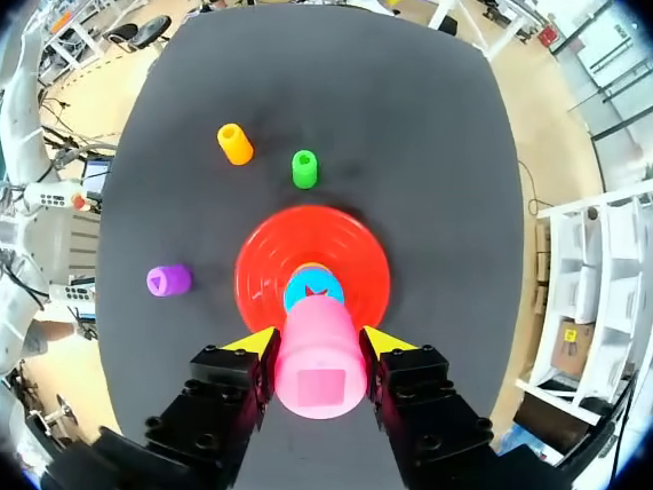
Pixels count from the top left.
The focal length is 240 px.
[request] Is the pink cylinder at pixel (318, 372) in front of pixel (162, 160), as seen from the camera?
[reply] yes
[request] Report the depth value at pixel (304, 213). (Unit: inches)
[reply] 10.1 inches
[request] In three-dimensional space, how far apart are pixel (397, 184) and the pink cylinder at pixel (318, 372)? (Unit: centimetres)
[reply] 26.1 centimetres
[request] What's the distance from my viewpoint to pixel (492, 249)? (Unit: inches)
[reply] 11.5 inches
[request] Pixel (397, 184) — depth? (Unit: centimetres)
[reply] 28.7 centimetres
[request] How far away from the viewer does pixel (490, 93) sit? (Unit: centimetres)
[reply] 31.6 centimetres
